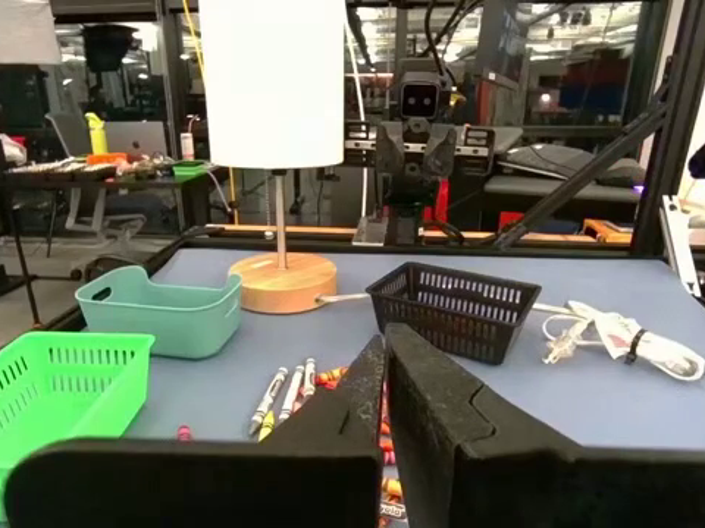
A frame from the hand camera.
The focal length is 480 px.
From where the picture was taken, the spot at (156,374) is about 0.429 metres away.
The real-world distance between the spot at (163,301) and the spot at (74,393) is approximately 0.163 metres.
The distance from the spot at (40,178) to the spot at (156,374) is 2.083 metres.
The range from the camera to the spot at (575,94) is 3.414 metres.
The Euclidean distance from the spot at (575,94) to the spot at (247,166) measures 3.528 metres.
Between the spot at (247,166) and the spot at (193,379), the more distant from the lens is the spot at (247,166).
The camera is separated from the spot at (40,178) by 2.048 metres.
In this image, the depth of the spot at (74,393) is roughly 0.389 metres.
